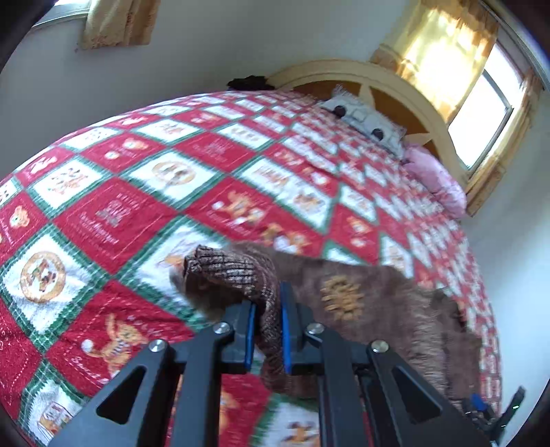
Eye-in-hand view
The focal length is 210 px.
[request] Please tell me the depth of the sleeve at <234, 268> as seen from the camera.
a. 11.3 cm
b. 23.1 cm
[reply] a
[request] The surface at <426, 185> — depth?
a. 69.0 cm
b. 47.5 cm
c. 100.1 cm
d. 145.4 cm
[reply] c
[request] Say the depth of the surface at <250, 54>.
a. 79.6 cm
b. 123.0 cm
[reply] b
[request] Check whether the surface at <139, 202> lies at a greater depth than the surface at <410, 210>.
a. No
b. Yes
[reply] a
[request] Which one is farther, camera-wise: the surface at <235, 141> or the surface at <229, 412>?
a. the surface at <235, 141>
b. the surface at <229, 412>
[reply] a
[request] How far is the sleeve at <234, 268> located from the surface at <255, 213>?
a. 7.0 cm
b. 27.5 cm
c. 13.9 cm
[reply] c
[request] How far away from the viewer does the surface at <255, 213> sit?
a. 24.5 cm
b. 11.9 cm
[reply] a
